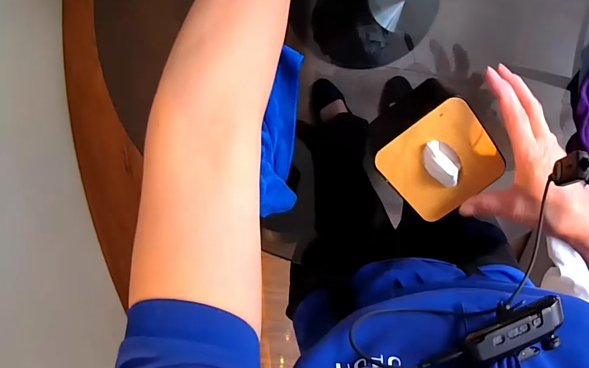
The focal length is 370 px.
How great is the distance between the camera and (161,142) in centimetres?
19.2

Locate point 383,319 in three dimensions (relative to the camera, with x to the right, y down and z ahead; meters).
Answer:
(0.054, 0.087, 0.219)

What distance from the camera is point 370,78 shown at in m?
1.08

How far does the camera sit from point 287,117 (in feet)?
1.36

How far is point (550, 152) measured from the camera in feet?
0.85

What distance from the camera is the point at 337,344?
204mm

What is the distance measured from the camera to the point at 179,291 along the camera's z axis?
15.6 cm

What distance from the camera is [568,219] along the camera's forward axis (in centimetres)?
24.2

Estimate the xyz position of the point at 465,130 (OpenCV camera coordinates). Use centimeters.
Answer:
(15.9, -5.1, 31.7)

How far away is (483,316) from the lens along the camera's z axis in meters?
0.21

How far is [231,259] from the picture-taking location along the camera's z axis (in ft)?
0.58

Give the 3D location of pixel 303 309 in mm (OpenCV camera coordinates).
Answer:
(8, 169, 479)
